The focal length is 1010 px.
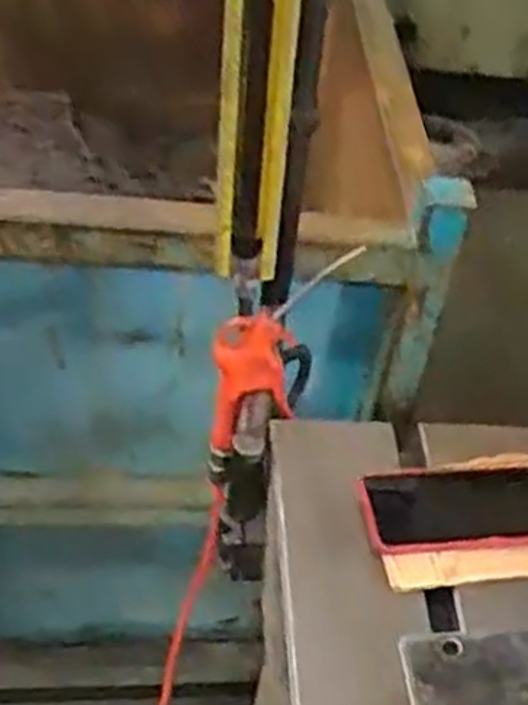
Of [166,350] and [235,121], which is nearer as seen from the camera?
[235,121]

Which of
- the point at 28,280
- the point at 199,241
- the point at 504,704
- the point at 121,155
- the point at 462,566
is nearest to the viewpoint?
the point at 504,704

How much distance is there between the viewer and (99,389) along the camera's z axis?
1256 millimetres

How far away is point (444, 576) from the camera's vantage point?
2.489 ft

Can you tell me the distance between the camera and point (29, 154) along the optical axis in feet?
6.265

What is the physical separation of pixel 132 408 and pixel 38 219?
32.3 cm

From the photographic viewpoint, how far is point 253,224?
32.71 inches

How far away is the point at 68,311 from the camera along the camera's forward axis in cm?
119.0

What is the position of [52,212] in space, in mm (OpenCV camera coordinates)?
(-201, -130, 1021)

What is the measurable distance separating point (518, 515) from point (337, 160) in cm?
78.5

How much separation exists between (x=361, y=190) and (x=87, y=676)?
89.3cm

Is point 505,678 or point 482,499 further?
point 482,499

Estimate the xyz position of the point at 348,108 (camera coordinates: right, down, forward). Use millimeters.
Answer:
(112, -311, 1371)

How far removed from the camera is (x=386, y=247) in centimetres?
107.1

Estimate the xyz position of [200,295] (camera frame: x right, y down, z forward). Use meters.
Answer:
(-0.068, -0.060, 1.138)

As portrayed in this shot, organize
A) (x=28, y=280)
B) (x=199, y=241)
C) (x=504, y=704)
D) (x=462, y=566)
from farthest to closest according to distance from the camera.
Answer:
(x=28, y=280), (x=199, y=241), (x=462, y=566), (x=504, y=704)

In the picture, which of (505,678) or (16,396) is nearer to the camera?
(505,678)

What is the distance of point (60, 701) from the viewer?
1.684m

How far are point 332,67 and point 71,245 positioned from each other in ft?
1.459

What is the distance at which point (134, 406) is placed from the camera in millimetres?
1266

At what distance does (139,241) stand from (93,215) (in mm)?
50

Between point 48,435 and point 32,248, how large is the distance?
1.101 feet

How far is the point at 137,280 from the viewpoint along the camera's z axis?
44.78 inches
